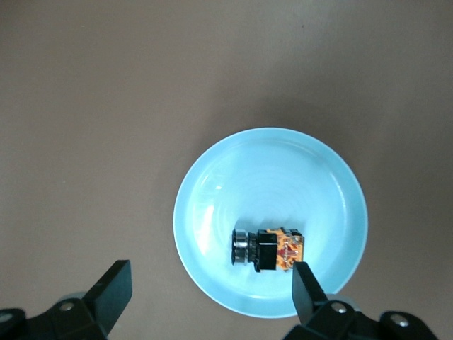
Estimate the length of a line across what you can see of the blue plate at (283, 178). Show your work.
True span ≈ 18.5 cm
Edges: (184, 266), (355, 176)
Span in the image = √((355 − 184)² + (266 − 176)²) = 193 px
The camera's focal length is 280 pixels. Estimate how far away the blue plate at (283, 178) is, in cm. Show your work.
Distance = focal length × true span / span in the image = 280 × 18.5 / 193 = 26.8 cm
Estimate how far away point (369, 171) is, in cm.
27.5
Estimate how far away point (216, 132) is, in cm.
28.1
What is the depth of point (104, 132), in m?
0.29
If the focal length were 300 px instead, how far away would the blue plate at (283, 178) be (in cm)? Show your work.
Distance = focal length × true span / span in the image = 300 × 18.5 / 193 = 28.8 cm
